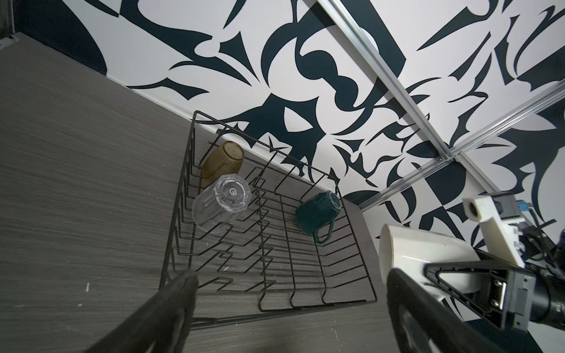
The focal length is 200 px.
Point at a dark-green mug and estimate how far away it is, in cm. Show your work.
Location: (316, 214)
Opposite edges: (304, 232), (338, 198)
Apparent size = √((338 − 304)² + (232 − 198)²) = 48 px
True size ≈ 13.0 cm
Depth = focal length × true size ÷ apparent size = 200 × 13.0 ÷ 48 = 54.2 cm
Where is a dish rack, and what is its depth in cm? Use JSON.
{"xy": [265, 272], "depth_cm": 43.0}
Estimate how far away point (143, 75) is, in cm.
46.8
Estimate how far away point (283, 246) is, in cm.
50.1
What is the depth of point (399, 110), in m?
0.646
